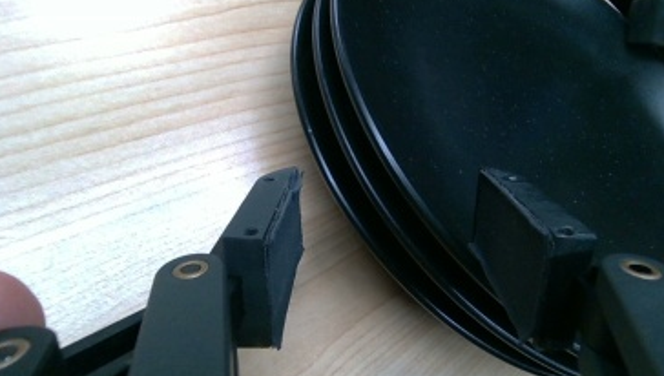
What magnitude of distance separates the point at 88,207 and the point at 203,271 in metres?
0.069

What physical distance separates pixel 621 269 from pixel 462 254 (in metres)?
0.035

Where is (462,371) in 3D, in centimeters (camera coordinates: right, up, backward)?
(4.5, -6.3, -13.6)

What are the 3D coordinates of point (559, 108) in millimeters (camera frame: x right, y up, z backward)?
(112, 39, -188)

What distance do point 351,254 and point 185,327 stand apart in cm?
8.8

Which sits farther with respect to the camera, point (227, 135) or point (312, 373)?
point (227, 135)

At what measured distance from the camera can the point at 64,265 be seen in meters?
0.108

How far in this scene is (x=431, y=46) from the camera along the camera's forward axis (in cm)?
17.2

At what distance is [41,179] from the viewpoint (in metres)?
0.115

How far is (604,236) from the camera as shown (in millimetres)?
159

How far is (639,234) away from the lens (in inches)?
6.39

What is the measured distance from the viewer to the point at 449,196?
0.434ft

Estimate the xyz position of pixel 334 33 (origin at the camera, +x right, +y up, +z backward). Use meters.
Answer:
(0.001, 0.042, -0.107)

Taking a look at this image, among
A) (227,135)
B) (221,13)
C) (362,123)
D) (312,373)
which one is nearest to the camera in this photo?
(362,123)

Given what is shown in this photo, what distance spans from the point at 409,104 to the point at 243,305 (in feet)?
0.341

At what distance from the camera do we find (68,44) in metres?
0.136

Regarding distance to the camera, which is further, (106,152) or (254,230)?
(106,152)

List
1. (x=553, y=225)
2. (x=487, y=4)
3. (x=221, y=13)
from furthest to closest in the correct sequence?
(x=487, y=4)
(x=221, y=13)
(x=553, y=225)

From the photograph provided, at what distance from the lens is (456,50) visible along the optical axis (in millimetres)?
179

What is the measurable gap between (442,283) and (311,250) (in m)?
0.053

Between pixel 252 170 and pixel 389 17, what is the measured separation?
0.279ft

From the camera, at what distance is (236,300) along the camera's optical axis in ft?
0.229

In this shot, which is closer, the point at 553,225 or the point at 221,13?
the point at 553,225
